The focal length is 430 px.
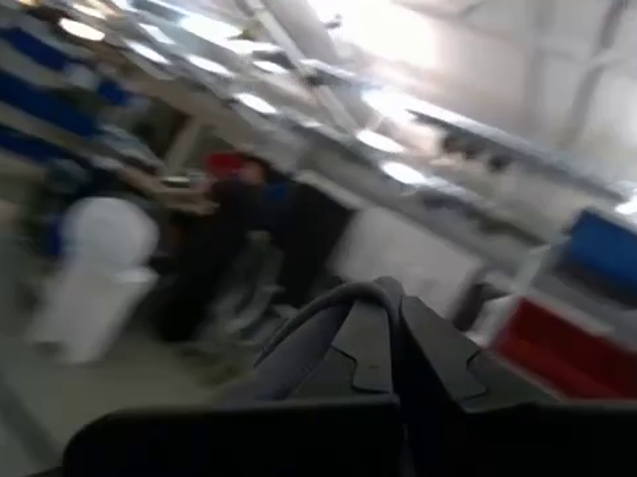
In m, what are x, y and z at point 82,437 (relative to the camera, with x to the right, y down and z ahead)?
(-0.020, 0.017, 0.038)

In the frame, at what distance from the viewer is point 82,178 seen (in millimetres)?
3464

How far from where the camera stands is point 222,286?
3.135m

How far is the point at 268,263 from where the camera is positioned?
10.395ft

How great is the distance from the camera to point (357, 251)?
13.072 ft

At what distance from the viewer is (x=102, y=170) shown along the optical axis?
3.436 metres

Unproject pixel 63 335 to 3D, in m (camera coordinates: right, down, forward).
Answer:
(-1.359, 0.525, 2.432)

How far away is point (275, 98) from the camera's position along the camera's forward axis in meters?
4.344

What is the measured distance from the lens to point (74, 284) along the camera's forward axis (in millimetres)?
2431

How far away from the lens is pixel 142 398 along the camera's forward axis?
91.28 inches

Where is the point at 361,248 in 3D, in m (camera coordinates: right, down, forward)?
(0.409, 0.094, 3.982)

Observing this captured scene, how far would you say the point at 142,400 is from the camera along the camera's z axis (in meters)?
2.296
